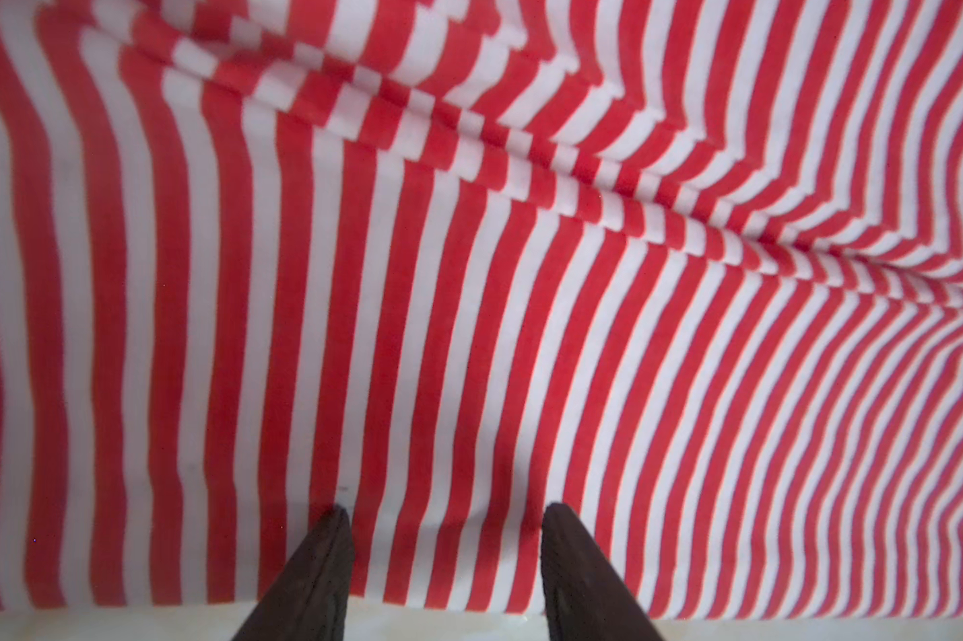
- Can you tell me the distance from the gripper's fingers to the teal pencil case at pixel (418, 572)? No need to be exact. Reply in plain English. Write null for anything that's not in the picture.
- null
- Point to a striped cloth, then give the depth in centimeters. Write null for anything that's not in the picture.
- (417, 244), 8 cm
